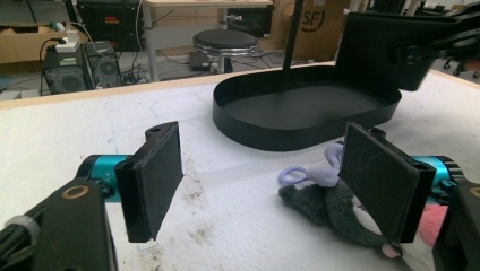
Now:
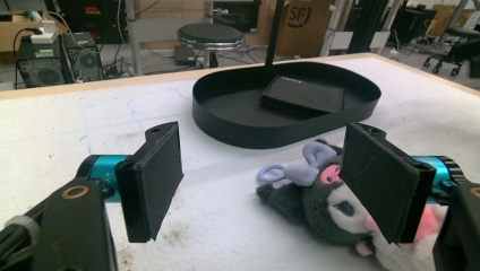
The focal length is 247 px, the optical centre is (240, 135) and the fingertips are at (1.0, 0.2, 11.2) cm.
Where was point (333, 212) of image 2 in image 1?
[358, 213]
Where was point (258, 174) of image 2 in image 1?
[280, 176]
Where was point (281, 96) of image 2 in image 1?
[299, 99]
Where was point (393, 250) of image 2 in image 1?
[421, 251]
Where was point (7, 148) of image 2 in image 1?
[42, 150]
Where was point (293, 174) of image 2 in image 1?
[316, 175]
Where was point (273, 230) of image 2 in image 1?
[297, 231]
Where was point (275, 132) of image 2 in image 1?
[296, 135]
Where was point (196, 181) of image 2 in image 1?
[219, 182]
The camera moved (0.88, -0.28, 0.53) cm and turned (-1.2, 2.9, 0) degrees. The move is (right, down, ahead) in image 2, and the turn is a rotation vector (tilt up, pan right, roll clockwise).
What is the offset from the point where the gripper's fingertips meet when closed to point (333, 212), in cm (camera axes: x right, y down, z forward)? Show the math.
Match in image 1: (358, 213)
Lens distortion: small
With the camera's turn undone = (358, 213) rotated by (1.2, -2.9, 0) degrees = (342, 206)
Shift in x = 342 - 333 = 9 px, too small to triangulate
Depth ≈ 16.6 cm
Right of the camera = (x - centre x) × depth / focal length = (333 - 240) × 16.6 / 247 = 6.3 cm
Down from the camera = (y - centre y) × depth / focal length = (212 - 135) × 16.6 / 247 = 5.2 cm
Offset = (right, down, depth) - fingertips = (6.3, 5.2, 16.6) - (1.0, 0.2, 11.2) = (5.3, 5.0, 5.4) cm
Would the fingertips close on that exact spot? no
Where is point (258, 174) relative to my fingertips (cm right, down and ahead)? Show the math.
Match in image 1: (280, 176)
Lens distortion: small
With the camera's turn undone = (280, 176) rotated by (1.2, -2.9, 0) degrees = (267, 170)
Shift in x = 267 - 258 = 9 px, too small to triangulate
Depth ≈ 23.9 cm
Right of the camera = (x - centre x) × depth / focal length = (258 - 240) × 23.9 / 247 = 1.7 cm
Down from the camera = (y - centre y) × depth / focal length = (174 - 135) × 23.9 / 247 = 3.8 cm
Offset = (right, down, depth) - fingertips = (1.7, 3.8, 23.9) - (1.0, 0.2, 11.2) = (0.7, 3.6, 12.7) cm
Would the fingertips close on that exact spot? no
